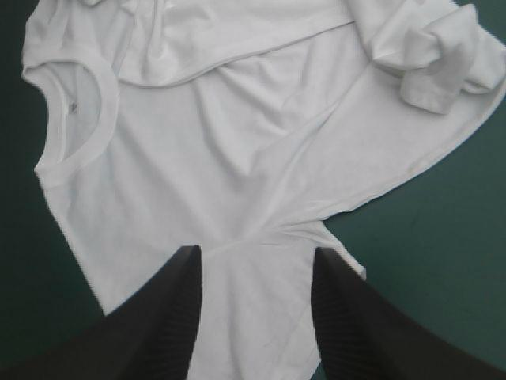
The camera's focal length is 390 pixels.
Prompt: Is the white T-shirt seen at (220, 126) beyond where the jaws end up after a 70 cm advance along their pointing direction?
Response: No

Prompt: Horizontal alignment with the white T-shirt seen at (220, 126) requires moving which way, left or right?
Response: Left

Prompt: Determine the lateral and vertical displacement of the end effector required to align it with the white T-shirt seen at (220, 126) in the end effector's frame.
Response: Left: 3.6 cm, then down: 2.9 cm

